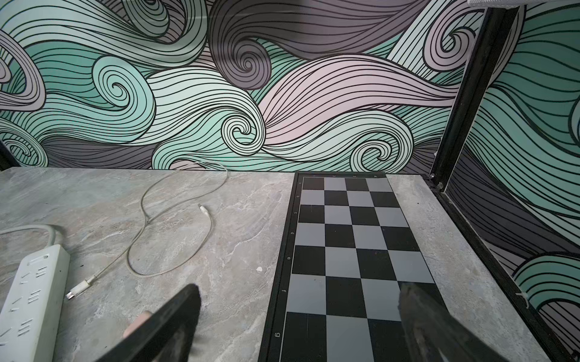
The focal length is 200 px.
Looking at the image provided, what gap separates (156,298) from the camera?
263 mm

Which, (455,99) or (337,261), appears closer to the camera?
(337,261)

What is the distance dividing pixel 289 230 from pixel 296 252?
0.122ft

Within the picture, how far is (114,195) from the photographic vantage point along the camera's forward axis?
44.2 cm

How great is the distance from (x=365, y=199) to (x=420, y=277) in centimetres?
13.4

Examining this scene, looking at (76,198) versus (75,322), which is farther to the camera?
(76,198)

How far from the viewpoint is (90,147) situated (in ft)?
1.841

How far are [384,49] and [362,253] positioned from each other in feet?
1.199

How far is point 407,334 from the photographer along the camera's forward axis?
9.1cm

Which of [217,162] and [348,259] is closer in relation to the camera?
[348,259]

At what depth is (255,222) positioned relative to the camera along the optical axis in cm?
36.2

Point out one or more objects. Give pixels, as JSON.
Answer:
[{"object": "thin loose cable", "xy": [171, 206]}]

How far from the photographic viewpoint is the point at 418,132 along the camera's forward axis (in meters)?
0.475

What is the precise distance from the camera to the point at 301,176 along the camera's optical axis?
40.1cm

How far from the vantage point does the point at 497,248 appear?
323 millimetres

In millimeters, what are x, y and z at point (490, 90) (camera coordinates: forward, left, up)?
(343, -328, 139)

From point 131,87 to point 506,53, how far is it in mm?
733

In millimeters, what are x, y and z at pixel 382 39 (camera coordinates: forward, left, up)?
(391, -167, 250)
